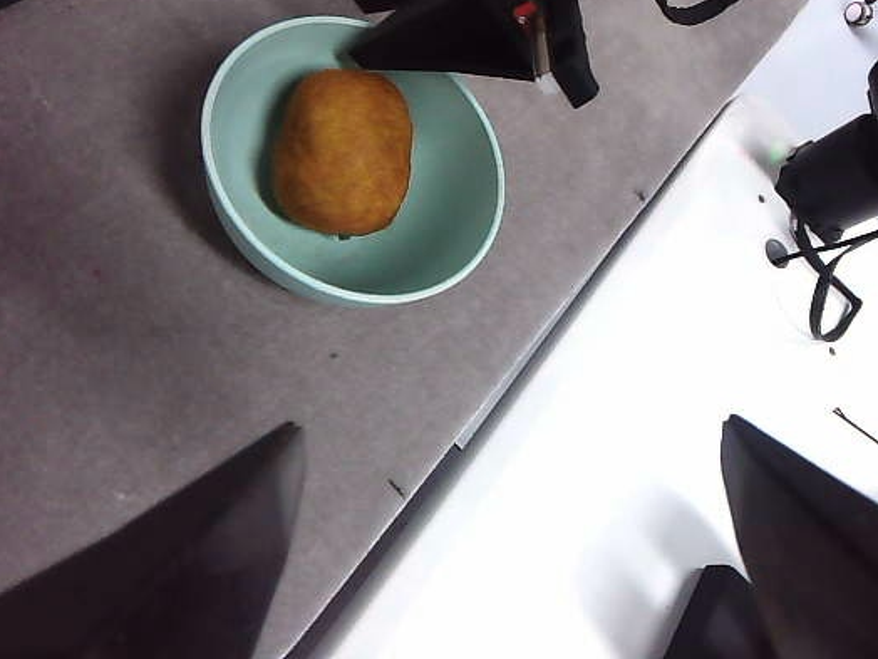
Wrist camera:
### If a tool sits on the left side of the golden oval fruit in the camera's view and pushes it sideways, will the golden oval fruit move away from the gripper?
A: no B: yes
A

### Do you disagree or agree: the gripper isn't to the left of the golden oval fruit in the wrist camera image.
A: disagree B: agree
B

